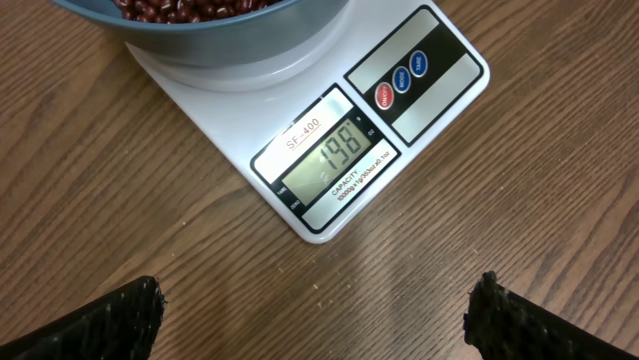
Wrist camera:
From what the wrist cam shows, up or down to be dead-on the scale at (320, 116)? up
Along the approach direction, how far must the gripper still advance to reach the scale? 108mm
